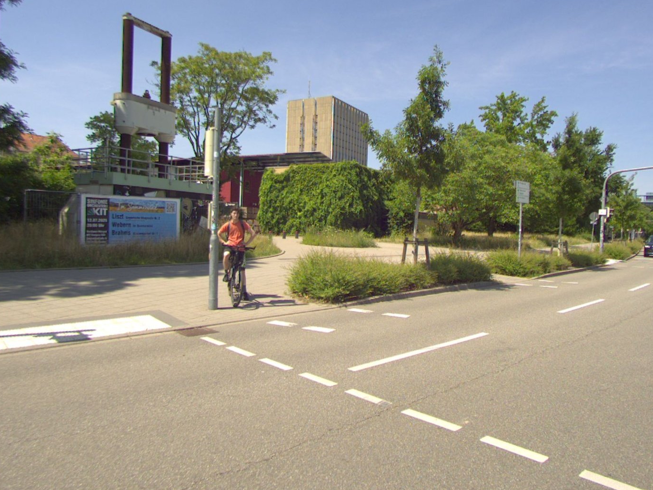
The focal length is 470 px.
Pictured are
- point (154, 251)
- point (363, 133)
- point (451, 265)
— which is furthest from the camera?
point (154, 251)

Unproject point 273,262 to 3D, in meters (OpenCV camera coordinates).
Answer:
(-1.76, 0.56, 15.76)

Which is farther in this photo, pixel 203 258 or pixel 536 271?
pixel 536 271

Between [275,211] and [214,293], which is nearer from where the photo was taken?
[214,293]

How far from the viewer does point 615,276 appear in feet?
58.1

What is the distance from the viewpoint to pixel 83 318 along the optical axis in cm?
731

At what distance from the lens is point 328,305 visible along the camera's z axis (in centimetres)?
925

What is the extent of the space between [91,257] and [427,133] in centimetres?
971

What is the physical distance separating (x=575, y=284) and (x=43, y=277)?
1437cm

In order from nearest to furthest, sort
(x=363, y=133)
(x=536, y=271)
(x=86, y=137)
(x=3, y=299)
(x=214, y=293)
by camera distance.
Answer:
(x=3, y=299)
(x=214, y=293)
(x=363, y=133)
(x=536, y=271)
(x=86, y=137)

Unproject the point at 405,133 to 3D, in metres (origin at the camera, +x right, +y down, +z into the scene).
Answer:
(2.05, -2.78, 12.21)

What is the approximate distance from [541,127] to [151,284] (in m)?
46.6

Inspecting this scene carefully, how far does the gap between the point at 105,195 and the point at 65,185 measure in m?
11.3

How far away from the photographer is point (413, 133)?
40.8 feet

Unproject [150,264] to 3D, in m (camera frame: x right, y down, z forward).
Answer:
(-4.96, 0.52, 13.35)

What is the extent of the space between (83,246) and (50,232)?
3340mm

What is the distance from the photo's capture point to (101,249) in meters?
13.5

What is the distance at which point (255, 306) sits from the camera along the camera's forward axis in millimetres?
8840

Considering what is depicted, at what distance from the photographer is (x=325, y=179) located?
37.6m

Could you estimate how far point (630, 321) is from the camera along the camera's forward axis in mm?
8231

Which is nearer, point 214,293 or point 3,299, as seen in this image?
point 3,299

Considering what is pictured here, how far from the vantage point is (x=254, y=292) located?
10191mm

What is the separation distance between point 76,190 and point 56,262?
3341mm
